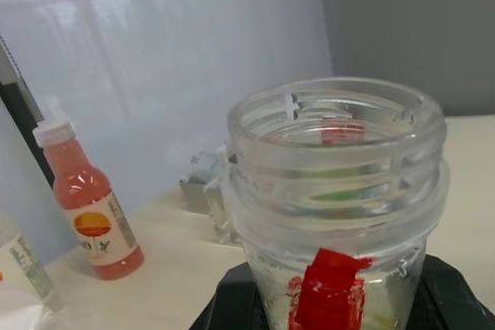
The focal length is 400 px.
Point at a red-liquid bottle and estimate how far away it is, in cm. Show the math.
Location: (87, 211)
Opposite edges: (46, 121), (128, 274)
Size in the image = √((128 - 46)² + (274 - 121)²) = 174 px
True size ≈ 20.3 cm
Distance from the camera = focal length × true size / size in the image = 400 × 20.3 / 174 = 46.7 cm
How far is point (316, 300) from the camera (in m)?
0.063
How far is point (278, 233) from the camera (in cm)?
6.5
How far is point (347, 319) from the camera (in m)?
0.063
